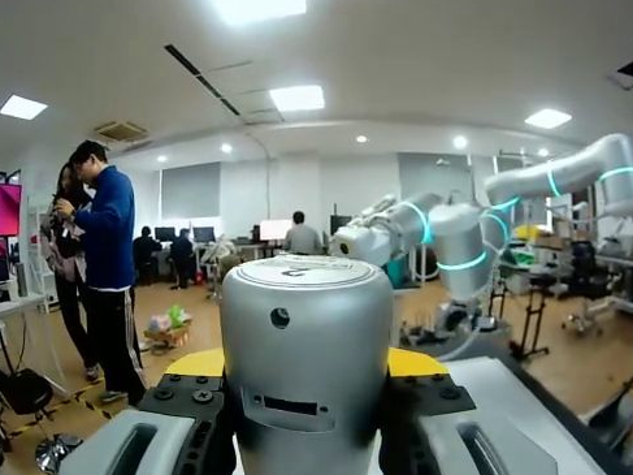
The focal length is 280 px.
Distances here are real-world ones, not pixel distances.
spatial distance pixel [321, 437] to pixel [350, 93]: 11.1 feet
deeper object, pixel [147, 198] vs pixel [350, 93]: pixel [147, 198]
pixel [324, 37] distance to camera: 6.0 feet
